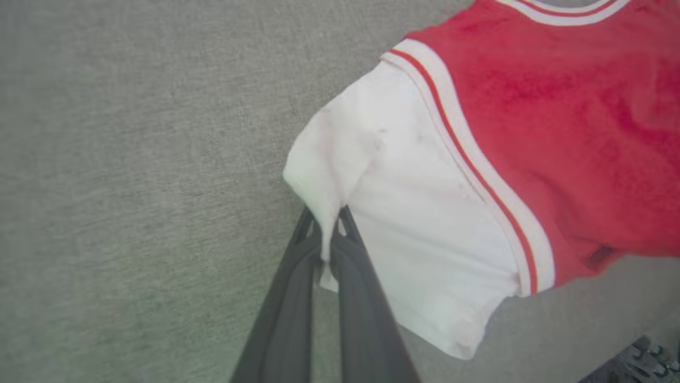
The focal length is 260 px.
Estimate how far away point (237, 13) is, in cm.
14.0
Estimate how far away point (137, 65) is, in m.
0.127
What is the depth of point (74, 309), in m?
0.105
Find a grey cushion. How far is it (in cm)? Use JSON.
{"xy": [163, 93], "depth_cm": 12.6}
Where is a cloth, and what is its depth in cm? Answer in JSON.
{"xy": [372, 163], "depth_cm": 12.5}
